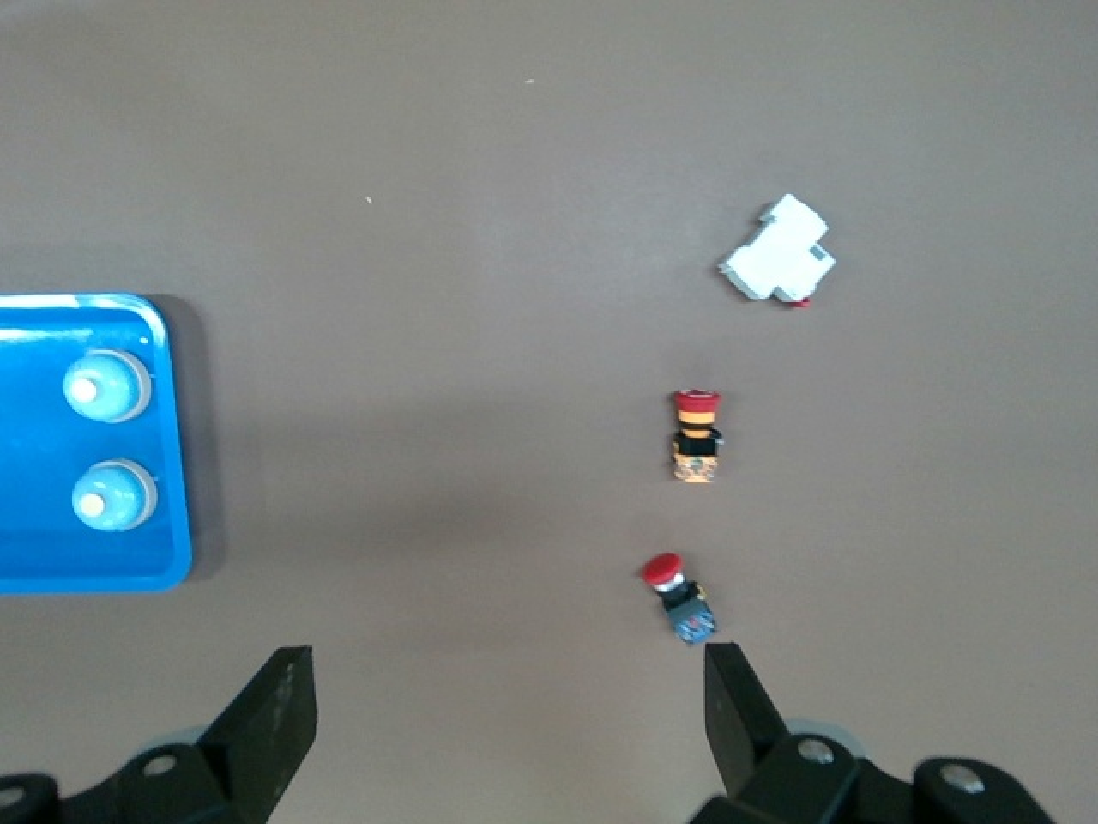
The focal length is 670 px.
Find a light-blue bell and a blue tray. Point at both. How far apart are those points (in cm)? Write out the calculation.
Light-blue bell: at (108, 387), depth ≈ 55.3 cm
Blue tray: at (52, 553), depth ≈ 61.7 cm
Offset in the image plane ≈ 18.1 cm
Depth offset = 61.7 − 55.3 = 6.4 cm
Total distance = √(offset in the image plane² + depth offset²) = √(18.1² + 6.4²) = 19.2 cm
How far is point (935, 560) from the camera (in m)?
0.602
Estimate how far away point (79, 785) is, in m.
0.655
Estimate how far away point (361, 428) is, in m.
0.593
